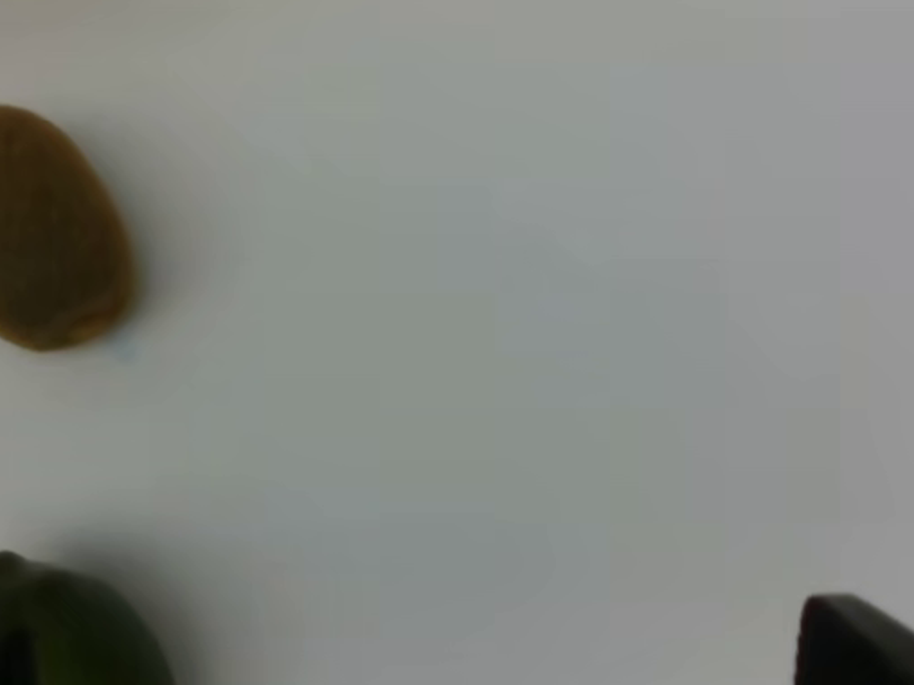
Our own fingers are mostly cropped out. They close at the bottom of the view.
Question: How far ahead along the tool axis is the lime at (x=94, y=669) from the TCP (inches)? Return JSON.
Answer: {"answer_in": 5.2}

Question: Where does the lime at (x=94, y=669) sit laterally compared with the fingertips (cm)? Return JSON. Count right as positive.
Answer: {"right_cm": -7.1}

